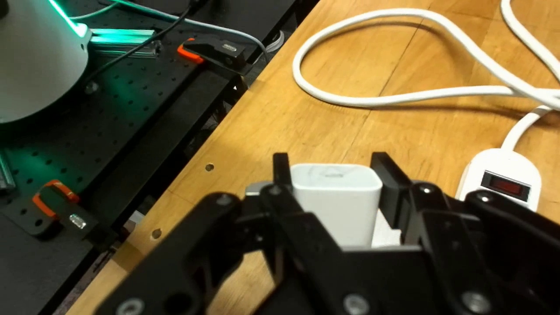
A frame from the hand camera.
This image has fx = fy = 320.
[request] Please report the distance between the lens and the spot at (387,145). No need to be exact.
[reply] 32 centimeters
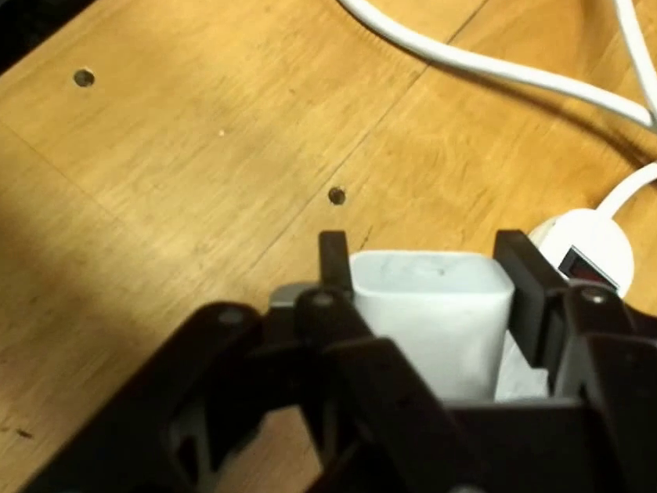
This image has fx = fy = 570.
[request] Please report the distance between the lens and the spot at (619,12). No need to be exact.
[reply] 33 centimeters
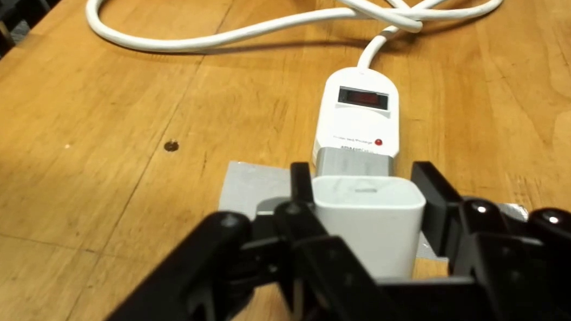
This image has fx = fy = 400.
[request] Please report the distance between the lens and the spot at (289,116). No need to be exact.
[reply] 29 centimeters
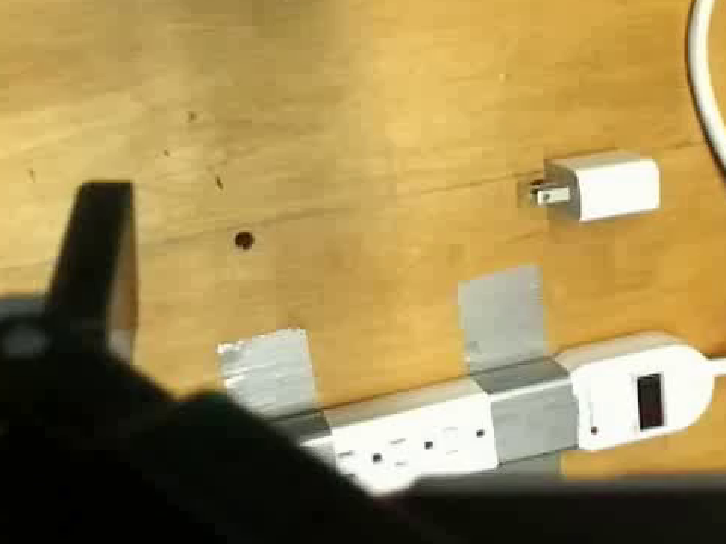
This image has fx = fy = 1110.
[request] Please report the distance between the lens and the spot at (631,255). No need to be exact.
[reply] 62 centimeters
